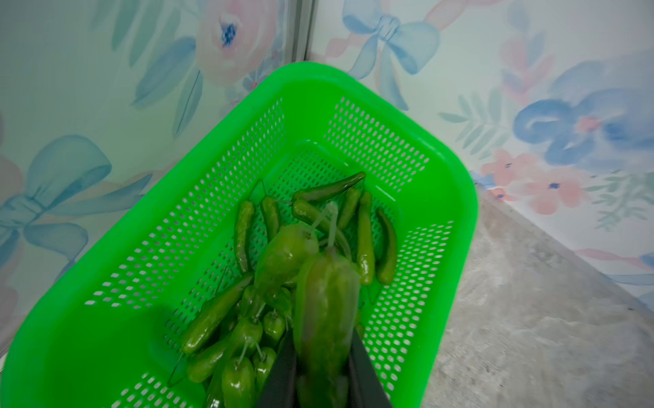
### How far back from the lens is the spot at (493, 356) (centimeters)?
30.1 cm

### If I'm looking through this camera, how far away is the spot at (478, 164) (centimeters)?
38.5 cm

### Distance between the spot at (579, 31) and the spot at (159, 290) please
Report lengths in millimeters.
486 mm

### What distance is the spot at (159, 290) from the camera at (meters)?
0.229 m

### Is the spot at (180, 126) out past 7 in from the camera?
yep

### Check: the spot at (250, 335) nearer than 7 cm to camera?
nope

